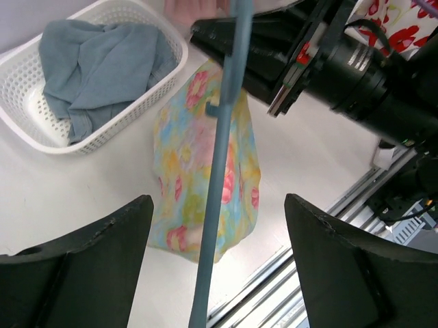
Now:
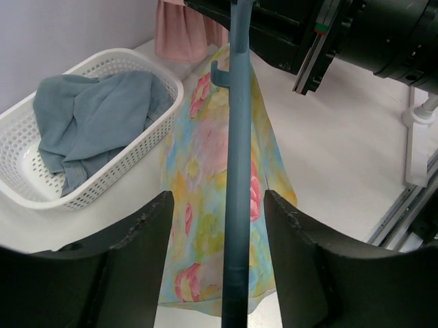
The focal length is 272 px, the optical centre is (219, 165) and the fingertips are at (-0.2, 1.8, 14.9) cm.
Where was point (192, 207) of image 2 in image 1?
[182, 182]
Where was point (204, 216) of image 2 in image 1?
[192, 194]
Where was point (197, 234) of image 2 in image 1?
[185, 205]
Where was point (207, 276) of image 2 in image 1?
[191, 237]
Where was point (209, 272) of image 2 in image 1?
[193, 235]
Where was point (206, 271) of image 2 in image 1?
[191, 234]
